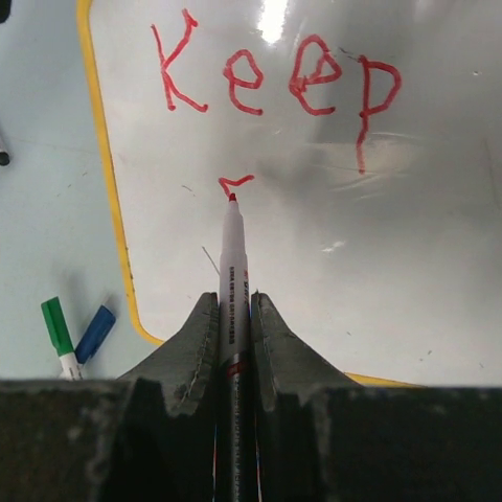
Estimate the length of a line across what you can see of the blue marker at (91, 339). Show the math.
Actual size ≈ 4.1 cm
Edge pixels: (78, 361), (110, 310)
Size in pixels = √((110 - 78)² + (361 - 310)²) = 60 px
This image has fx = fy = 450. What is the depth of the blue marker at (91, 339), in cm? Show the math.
Depth = focal length × actual size / size in pixels = 450 × 4.1 / 60 = 30.7 cm
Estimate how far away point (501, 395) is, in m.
0.034
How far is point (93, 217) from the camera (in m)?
0.350
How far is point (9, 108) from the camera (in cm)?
38.9
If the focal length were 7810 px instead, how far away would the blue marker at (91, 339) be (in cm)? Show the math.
Depth = focal length × actual size / size in pixels = 7810 × 4.1 / 60 = 533.7 cm
